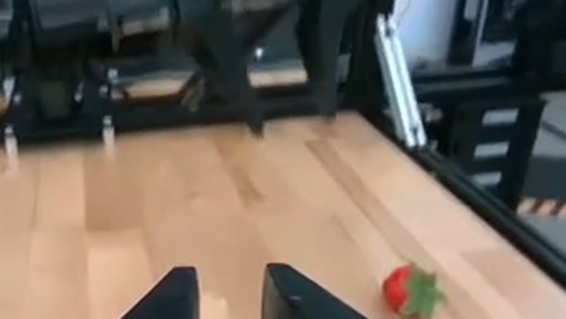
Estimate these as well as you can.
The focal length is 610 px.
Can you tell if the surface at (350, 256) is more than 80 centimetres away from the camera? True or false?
false
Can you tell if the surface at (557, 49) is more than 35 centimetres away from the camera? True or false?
true
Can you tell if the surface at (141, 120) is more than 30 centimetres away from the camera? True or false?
true
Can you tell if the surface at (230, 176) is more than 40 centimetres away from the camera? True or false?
true
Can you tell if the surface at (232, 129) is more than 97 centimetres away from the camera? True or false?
false
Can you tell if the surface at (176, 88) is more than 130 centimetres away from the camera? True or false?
false
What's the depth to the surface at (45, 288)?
41.8 centimetres
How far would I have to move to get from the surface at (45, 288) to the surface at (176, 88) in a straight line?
38.5 centimetres
